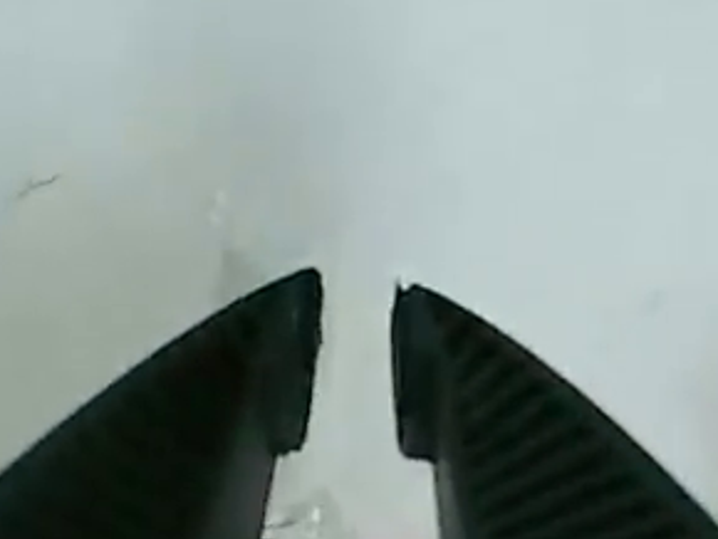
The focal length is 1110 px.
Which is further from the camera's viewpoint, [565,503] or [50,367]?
[50,367]

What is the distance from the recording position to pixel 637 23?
38.6 cm

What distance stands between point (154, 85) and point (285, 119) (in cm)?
4.9

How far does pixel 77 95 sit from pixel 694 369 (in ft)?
0.736

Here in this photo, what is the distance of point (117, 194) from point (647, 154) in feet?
0.580

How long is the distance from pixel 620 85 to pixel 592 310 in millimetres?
84

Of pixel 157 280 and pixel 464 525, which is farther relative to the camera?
pixel 157 280

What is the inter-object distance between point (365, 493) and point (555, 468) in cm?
23.2

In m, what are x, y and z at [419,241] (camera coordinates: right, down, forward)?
(0.020, -0.009, 0.360)

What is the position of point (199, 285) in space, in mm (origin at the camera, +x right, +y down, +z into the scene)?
(-51, 5, 360)

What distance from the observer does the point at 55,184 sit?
1.236 feet

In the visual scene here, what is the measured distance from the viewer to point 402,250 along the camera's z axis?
0.359 meters

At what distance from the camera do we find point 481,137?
0.373 meters

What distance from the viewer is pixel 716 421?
33.2 cm

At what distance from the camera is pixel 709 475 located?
1.069ft

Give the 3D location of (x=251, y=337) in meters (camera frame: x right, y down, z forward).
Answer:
(-0.012, 0.008, 0.127)

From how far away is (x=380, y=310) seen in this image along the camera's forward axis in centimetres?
35.2

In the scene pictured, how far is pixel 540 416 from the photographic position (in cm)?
11.2

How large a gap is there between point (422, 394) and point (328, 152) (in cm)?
25.4

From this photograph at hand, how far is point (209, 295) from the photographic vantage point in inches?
14.09

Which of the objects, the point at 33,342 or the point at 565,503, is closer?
the point at 565,503
